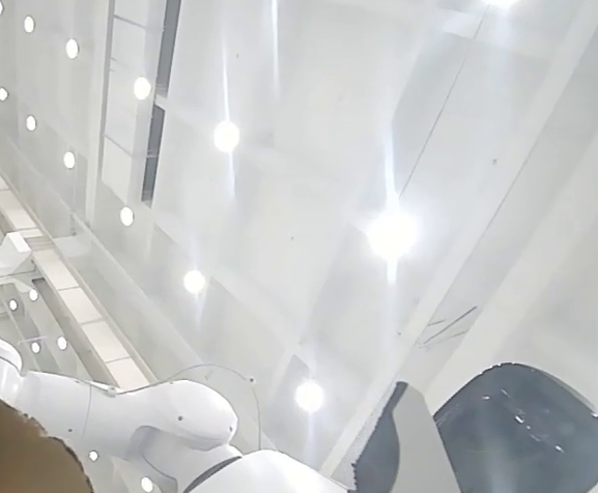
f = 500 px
Operator: Pixel column 527, row 418 to pixel column 414, row 194, how far?
(A) 4.2 m
(B) 2.1 m
(C) 8.3 m
Robot: A
Operator: Pixel column 199, row 172 to pixel column 564, row 38, how far?
(A) 5.3 m
(B) 2.0 m
(C) 3.2 m
Robot: C
Operator: Pixel column 336, row 433 to pixel column 331, row 327, how far?
(A) 1.1 m
(B) 2.3 m
Robot: A
Operator: Looking at this photo, what's the depth of pixel column 331, row 327?
(A) 5.2 m
(B) 3.7 m
(C) 7.3 m
Robot: A
Operator: Of pixel column 199, row 172 and pixel column 414, row 194, is the latter farther from the camera?
(A) No
(B) Yes
Robot: A
